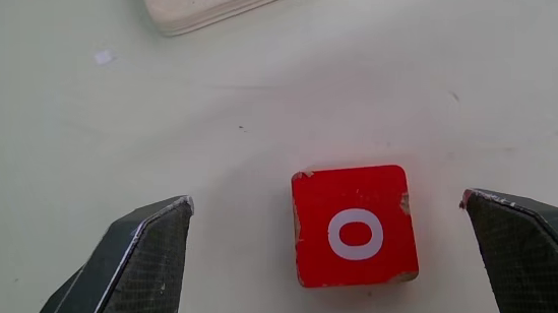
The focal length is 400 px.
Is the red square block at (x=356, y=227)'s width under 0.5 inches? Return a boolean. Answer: False
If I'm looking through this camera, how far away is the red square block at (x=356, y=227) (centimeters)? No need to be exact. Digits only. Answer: 10
